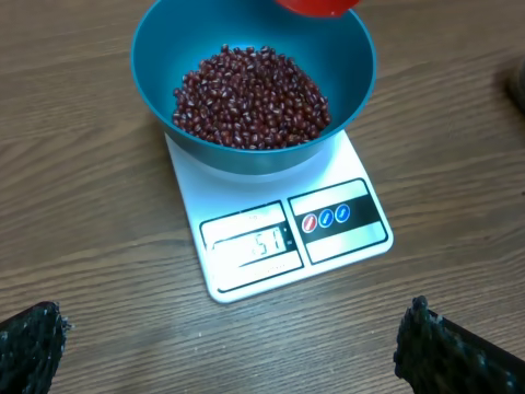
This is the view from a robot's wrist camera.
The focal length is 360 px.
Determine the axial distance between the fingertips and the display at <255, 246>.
It's 0.16 metres.
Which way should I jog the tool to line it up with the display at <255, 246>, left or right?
Should be right.
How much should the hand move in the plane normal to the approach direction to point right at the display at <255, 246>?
Shift 0.01 metres right and 0.08 metres down.
